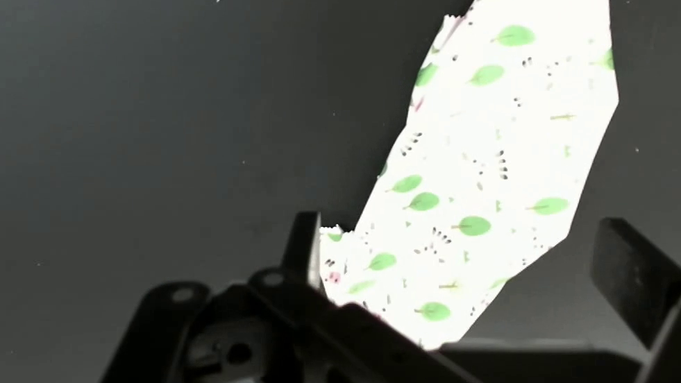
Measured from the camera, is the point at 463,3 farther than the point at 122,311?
no
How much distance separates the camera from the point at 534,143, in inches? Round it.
11
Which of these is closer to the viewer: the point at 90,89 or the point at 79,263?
point at 90,89
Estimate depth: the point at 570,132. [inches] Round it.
10
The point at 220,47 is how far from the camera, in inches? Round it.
11
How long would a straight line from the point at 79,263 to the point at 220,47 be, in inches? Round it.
8
